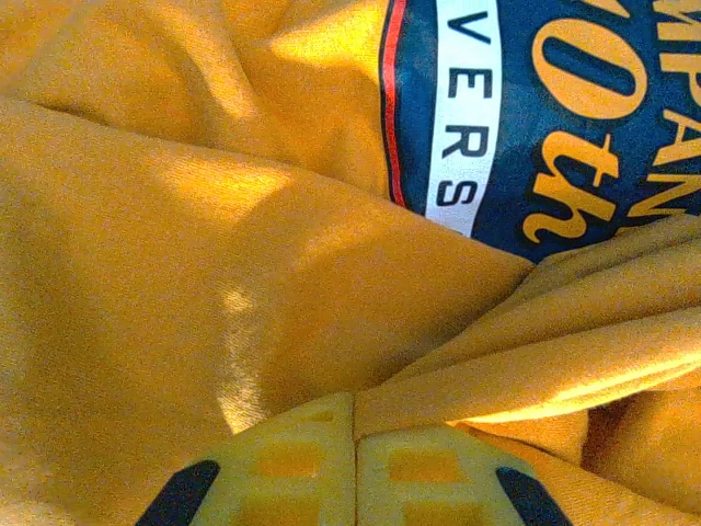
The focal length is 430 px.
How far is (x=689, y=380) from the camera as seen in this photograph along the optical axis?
107 millimetres

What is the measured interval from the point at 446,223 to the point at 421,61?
0.045 m

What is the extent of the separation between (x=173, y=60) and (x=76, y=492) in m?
0.103

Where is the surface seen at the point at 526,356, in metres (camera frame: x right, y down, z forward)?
(0.037, 0.020, 0.089)

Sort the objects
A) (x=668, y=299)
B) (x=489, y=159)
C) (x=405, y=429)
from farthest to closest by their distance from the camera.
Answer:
1. (x=489, y=159)
2. (x=668, y=299)
3. (x=405, y=429)

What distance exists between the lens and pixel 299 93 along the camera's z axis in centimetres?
11.4

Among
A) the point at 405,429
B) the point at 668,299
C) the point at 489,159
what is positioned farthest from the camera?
the point at 489,159

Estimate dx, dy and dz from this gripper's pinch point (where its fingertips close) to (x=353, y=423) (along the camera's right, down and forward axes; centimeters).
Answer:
(-0.1, -0.6, -1.7)

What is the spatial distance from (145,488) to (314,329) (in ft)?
0.176

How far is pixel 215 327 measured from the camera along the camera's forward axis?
0.334 feet

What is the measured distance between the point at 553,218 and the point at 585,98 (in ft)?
0.117

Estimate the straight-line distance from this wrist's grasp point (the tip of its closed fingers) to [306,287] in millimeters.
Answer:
33

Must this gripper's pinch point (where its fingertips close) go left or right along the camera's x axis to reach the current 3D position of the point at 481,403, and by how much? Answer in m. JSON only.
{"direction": "right", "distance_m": 0.025}

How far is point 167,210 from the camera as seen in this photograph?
0.103 meters

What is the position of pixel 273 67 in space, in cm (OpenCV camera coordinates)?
(-2.0, -5.0, 11.0)

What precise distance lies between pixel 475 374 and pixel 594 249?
0.057 meters

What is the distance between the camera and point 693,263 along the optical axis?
0.096 meters

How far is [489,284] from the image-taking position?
0.119m

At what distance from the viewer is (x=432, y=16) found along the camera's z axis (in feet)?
0.352

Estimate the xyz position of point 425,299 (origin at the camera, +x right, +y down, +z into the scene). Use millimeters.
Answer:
(20, 10, 115)

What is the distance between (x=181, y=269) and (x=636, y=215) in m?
0.136

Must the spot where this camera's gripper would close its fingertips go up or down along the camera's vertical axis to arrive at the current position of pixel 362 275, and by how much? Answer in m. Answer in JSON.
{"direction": "up", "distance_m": 0.031}

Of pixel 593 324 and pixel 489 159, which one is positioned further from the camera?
pixel 489 159

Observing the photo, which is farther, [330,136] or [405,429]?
[330,136]

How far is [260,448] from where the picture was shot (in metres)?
0.069

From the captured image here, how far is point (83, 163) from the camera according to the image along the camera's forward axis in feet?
0.327

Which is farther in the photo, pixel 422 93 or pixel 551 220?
pixel 551 220
